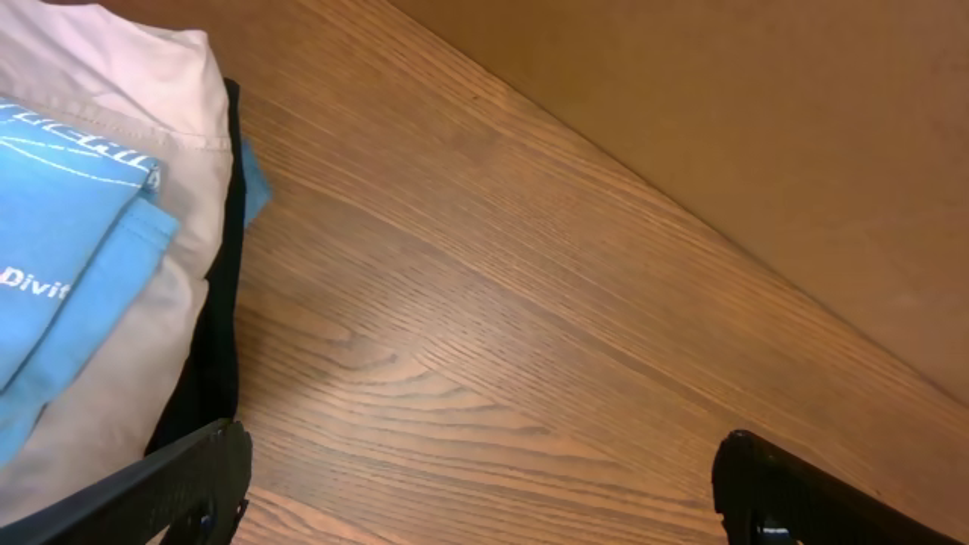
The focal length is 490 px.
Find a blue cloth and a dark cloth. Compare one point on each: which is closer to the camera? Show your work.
Blue cloth: pixel (112, 280), depth ≈ 20.9 cm
Dark cloth: pixel (203, 401), depth ≈ 28.1 cm
Compare the depths: 20.9 < 28.1
Closer to the camera: blue cloth
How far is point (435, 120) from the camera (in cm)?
41.1
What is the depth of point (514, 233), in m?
0.427
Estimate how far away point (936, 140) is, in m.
0.314
